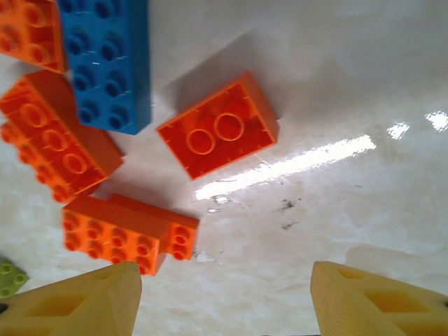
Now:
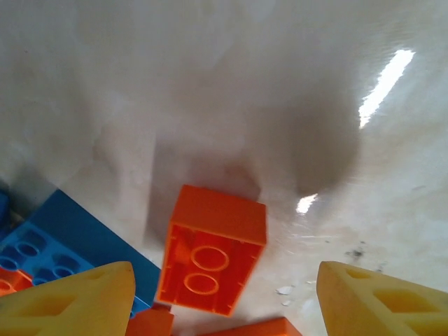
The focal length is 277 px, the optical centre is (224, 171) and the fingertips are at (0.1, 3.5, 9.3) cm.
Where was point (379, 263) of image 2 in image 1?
[294, 220]
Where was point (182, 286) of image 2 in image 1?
[185, 133]
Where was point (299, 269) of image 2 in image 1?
[247, 190]
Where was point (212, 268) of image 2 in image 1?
[221, 135]
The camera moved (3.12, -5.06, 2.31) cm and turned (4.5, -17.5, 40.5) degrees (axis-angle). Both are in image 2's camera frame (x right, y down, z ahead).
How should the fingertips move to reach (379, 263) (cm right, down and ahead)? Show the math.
Match in image 1: (294, 220)
Lens distortion: small
Corrected for the turn = (294, 220) rotated by (-4.5, 17.5, -40.5) degrees = (416, 151)
Shift in y = 151 - 263 = -112 px
Pixels from centre = 151 - 171 = -20 px
Depth = (focal length * move down - pixels from centre * move ahead) / shift = (277 * (-5.06) - (-20) * 2.31) / (-112) = (-1401.62 - (-46.2)) / (-112) = -1355.42 / (-112) = 12.1 cm
Right of the camera ~ 6.9 cm
Down from the camera ~ 4.1 cm
From the fingertips = (right, down, depth) - fingertips = (6.9, 4.1, 12.1) - (0.1, 3.5, 9.3) = (6.8, 0.6, 2.8) cm
Between the fingers? no
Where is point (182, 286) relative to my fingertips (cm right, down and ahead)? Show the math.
Match in image 1: (185, 133)
Lens distortion: small
Corrected for the turn = (185, 133) rotated by (-4.5, 17.5, -40.5) degrees = (256, 159)
Shift in y = 159 - 286 = -127 px
Pixels from centre = 159 - 171 = -12 px
Depth = (focal length * move down - pixels from centre * move ahead) / shift = (277 * (-5.06) - (-12) * 2.31) / (-127) = (-1401.62 - (-27.72)) / (-127) = -1373.9 / (-127) = 10.8 cm
Right of the camera = (x - centre x) * depth / focal length = (182 - 224) * 10.8 / 277 = -1.6 cm
Down from the camera = (y - centre y) * depth / focal length = (286 - 171) * 10.8 / 277 = 4.5 cm
From the fingertips = (right, down, depth) - fingertips = (-1.6, 4.5, 10.8) - (0.1, 3.5, 9.3) = (-1.7, 1.0, 1.5) cm
Between the fingers? maybe
